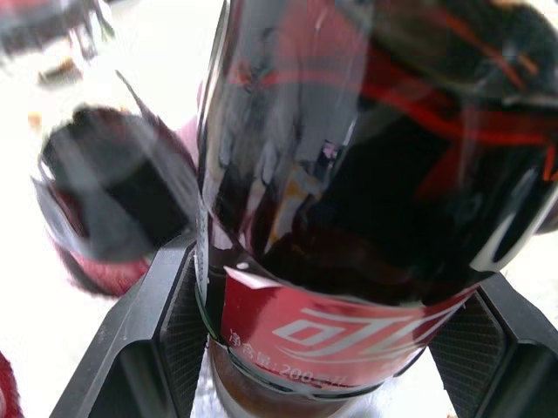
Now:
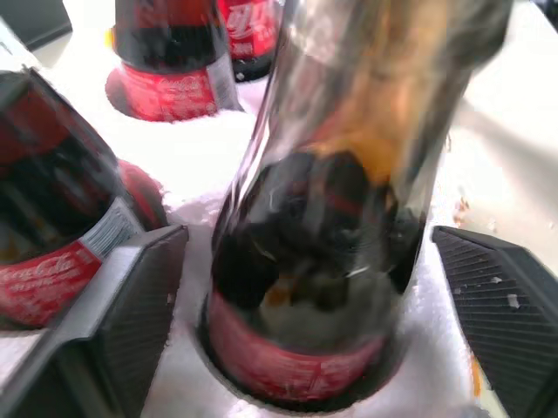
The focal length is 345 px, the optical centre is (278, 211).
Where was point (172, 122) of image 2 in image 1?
[95, 302]
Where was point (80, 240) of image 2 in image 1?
moved
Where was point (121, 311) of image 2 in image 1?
on the gripper
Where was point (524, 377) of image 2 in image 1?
on the gripper
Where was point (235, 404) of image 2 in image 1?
out of view
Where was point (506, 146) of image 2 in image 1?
out of view
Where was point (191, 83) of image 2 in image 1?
[125, 272]
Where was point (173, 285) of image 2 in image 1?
on the gripper
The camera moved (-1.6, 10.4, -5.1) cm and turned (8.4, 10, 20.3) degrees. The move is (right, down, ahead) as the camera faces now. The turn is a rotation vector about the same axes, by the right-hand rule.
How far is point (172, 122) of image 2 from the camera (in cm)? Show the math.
Same point in image 1: (95, 302)
Lens distortion: small
With the camera's turn undone = (95, 302) rotated by (-8.4, -10, -20.3) degrees = (57, 454)
Disparity in y = 454 - 122 = 332 px
Pixels from centre = 454 - 211 = 243 px
Depth = (focal length * move down - pixels from centre * move ahead) / disparity = (345 * 10.4 - 243 * (-5.1)) / 332 = (3588 - (-1239.3)) / 332 = 4827.3 / 332 = 14.5 cm
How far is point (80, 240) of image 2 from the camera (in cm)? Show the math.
Same point in image 1: it moved, so can't triangulate
Estimated depth ≈ 8.7 cm
